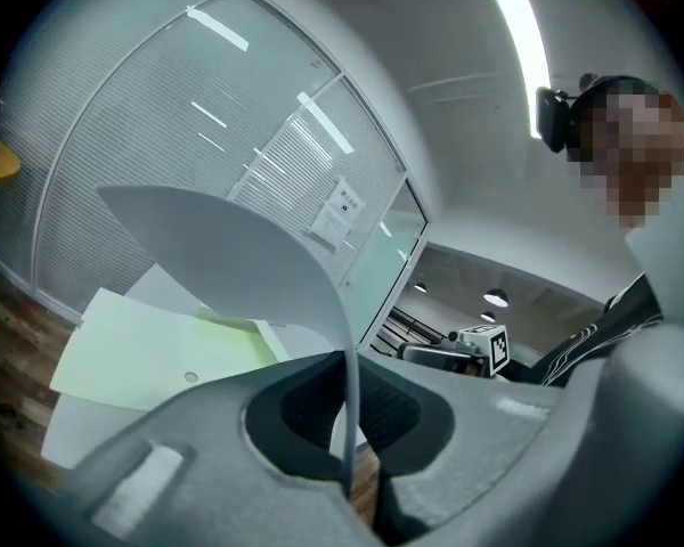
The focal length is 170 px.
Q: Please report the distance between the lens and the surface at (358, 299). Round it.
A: Approx. 1.8 metres
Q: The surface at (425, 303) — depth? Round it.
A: Approx. 5.7 metres
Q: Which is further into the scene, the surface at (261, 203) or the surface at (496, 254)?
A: The surface at (496, 254)
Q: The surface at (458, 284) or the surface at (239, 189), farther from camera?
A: The surface at (458, 284)
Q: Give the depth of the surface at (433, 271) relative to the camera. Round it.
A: Approx. 5.0 metres
